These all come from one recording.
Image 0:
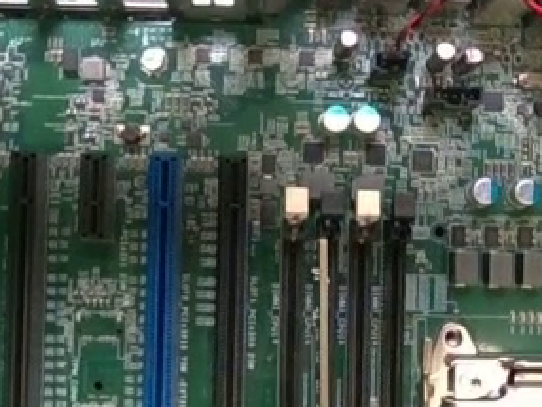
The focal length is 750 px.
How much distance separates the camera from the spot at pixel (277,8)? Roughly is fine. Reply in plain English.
The camera sees the spot at pixel (277,8) at a depth of 233 mm.
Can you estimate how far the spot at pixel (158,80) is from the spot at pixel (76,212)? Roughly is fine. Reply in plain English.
The actual distance between the spot at pixel (76,212) and the spot at pixel (158,80) is close to 48 mm.
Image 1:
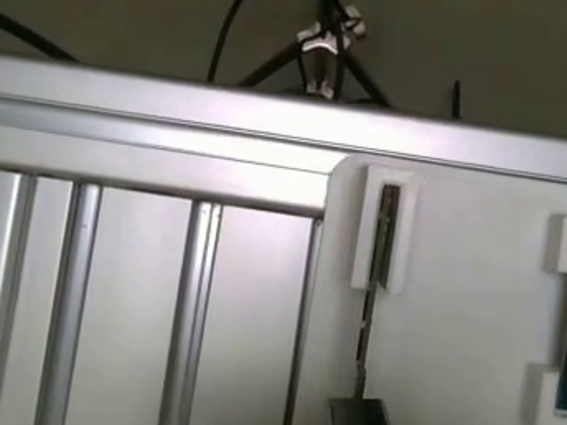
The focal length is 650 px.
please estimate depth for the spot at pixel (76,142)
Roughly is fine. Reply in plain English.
The range from the camera to the spot at pixel (76,142) is 215 mm.
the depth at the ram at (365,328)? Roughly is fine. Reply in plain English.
The ram at (365,328) appears at a camera distance of 201 mm.
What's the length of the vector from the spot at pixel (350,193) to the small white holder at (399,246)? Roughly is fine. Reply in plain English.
The Euclidean distance from the spot at pixel (350,193) to the small white holder at (399,246) measures 29 mm.
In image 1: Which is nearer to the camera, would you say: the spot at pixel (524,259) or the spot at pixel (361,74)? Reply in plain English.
Between the spot at pixel (524,259) and the spot at pixel (361,74), the one that comes first in depth is the spot at pixel (524,259).
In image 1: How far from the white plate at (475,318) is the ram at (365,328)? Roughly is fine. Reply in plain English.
Measured in 3D, the distance from the ram at (365,328) to the white plate at (475,318) is 35 mm.
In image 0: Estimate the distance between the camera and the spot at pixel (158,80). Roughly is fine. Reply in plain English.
The camera is separated from the spot at pixel (158,80) by 231 mm.
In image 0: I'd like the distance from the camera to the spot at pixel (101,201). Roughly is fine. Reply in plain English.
The estimated depth of the spot at pixel (101,201) from the camera is 222 mm.
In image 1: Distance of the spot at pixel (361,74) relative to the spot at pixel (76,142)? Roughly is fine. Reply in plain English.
The straight-line distance between the spot at pixel (76,142) and the spot at pixel (361,74) is 561 mm.
